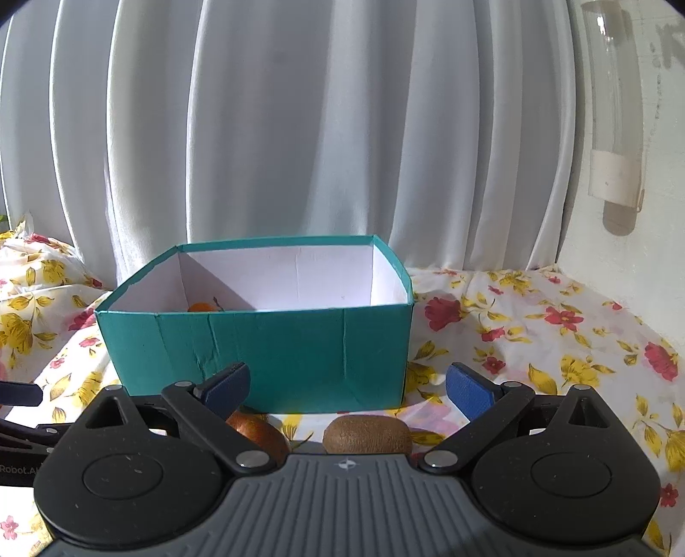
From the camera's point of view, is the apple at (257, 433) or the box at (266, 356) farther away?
The box.
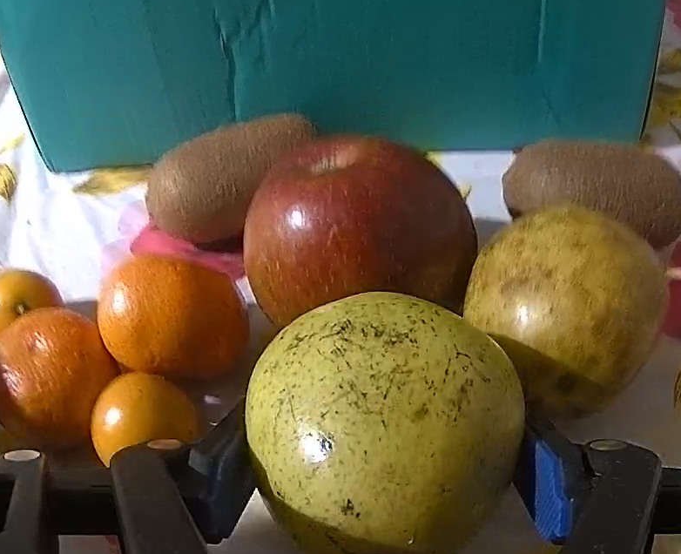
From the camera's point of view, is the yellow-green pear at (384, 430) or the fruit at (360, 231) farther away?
The fruit.
